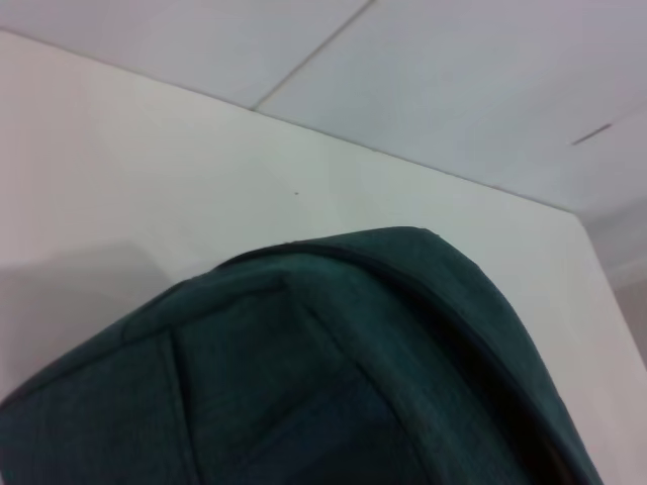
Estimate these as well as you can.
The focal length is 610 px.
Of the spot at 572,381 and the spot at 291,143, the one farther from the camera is the spot at 572,381.
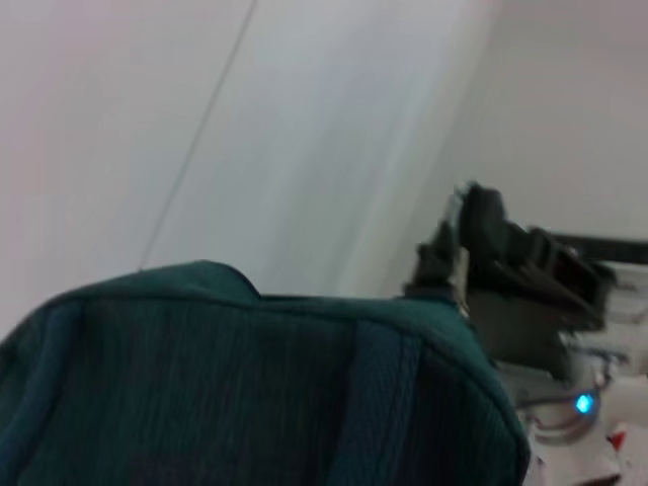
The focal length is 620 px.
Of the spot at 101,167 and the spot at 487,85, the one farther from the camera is the spot at 487,85.
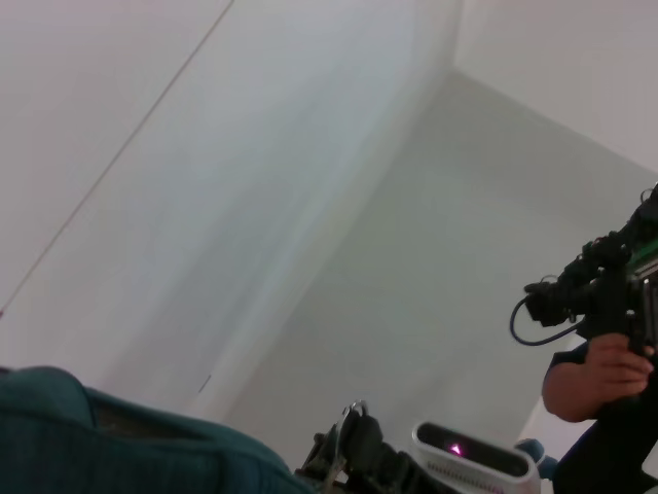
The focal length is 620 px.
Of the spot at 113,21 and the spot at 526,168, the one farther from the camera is the spot at 526,168.
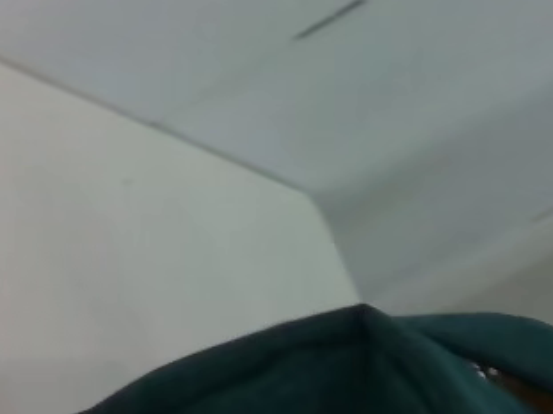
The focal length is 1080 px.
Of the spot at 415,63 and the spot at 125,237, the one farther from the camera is the spot at 415,63.
